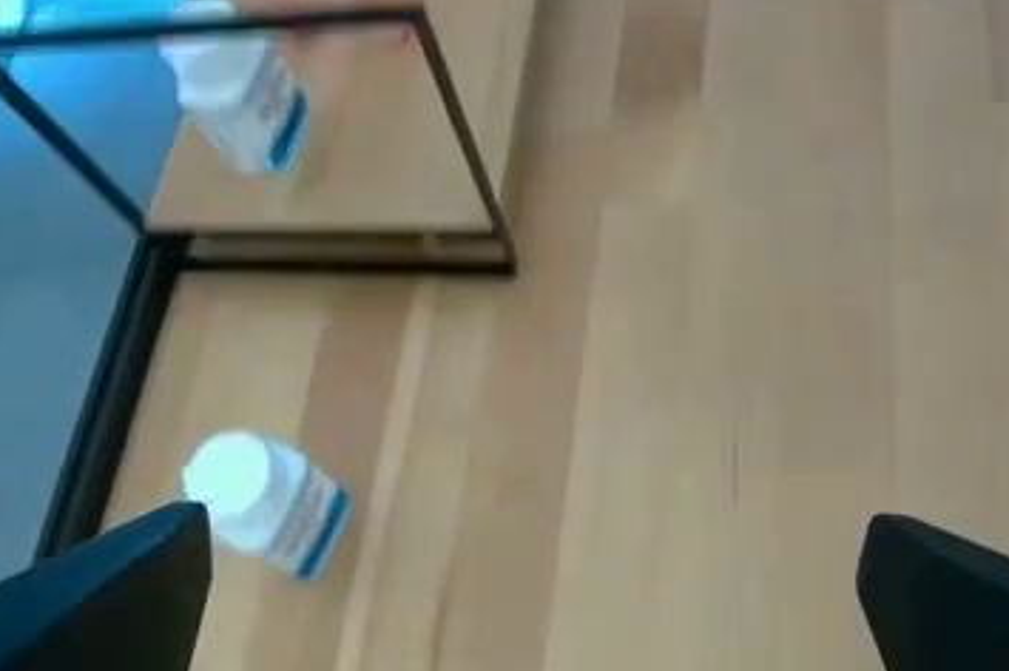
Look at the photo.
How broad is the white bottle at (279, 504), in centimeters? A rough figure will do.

5

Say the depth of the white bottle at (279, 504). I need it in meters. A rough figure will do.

0.39

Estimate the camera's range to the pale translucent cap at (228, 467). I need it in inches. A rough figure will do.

15

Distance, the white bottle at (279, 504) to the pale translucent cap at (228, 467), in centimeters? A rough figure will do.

3

